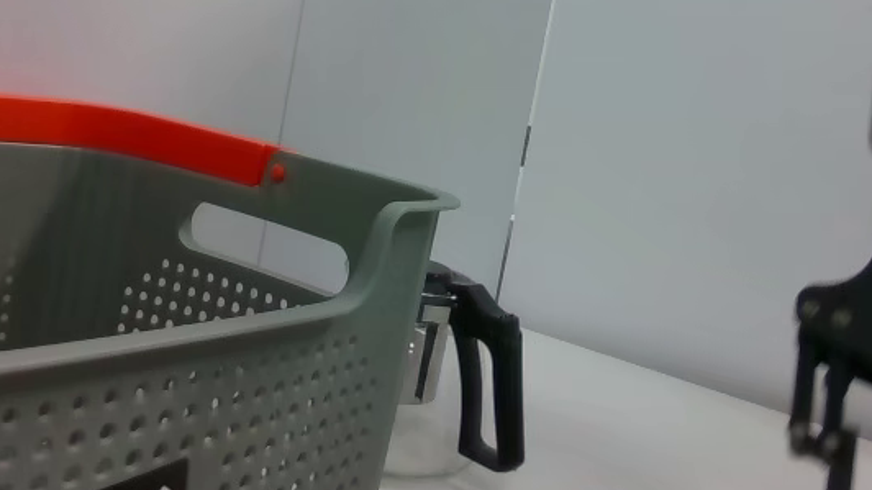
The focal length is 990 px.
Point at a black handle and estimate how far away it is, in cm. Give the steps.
Pixel: (479, 322)
Edge pixels: (482, 286), (496, 471)
Apparent span = √((496 − 482)² + (471 − 286)²) = 186 px
Actual span ≈ 10.8 cm
Distance = focal length × actual span ÷ apparent span = 990 × 10.8 ÷ 186 = 57.5 cm
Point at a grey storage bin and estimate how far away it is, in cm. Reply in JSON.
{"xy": [156, 381], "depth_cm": 29.4}
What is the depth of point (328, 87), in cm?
74.0
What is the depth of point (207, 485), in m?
0.32
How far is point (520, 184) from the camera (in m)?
1.03
